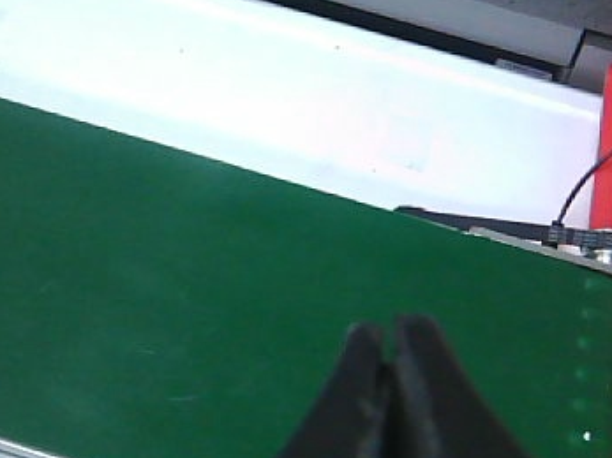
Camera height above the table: 390 millimetres.
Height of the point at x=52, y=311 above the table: 71 millimetres.
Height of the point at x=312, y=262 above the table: 70 millimetres.
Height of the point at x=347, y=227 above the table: 71 millimetres.
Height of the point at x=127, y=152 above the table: 72 millimetres.
